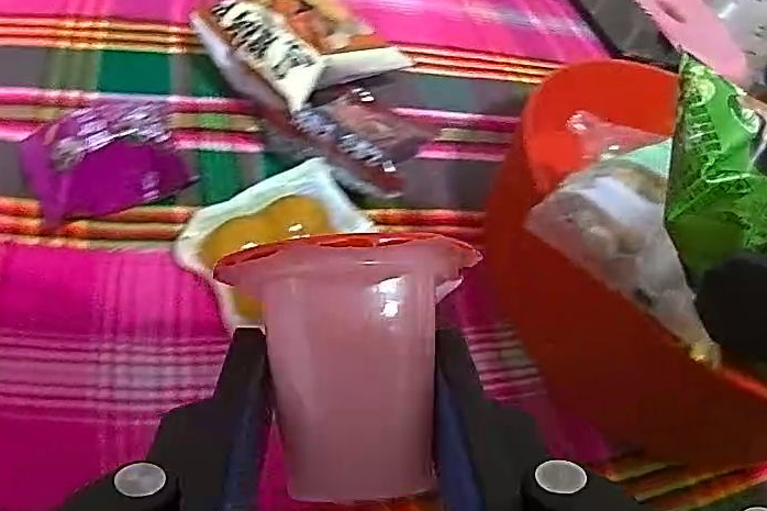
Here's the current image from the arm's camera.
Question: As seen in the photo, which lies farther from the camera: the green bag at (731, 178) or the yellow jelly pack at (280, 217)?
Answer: yellow jelly pack

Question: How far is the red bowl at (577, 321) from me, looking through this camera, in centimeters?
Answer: 22.7

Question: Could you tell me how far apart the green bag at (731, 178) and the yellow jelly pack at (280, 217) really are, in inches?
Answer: 6.5

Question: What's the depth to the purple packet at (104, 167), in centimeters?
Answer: 24.4

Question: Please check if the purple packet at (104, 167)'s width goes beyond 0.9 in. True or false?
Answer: True.

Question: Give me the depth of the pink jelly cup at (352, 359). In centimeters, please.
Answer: 10.2

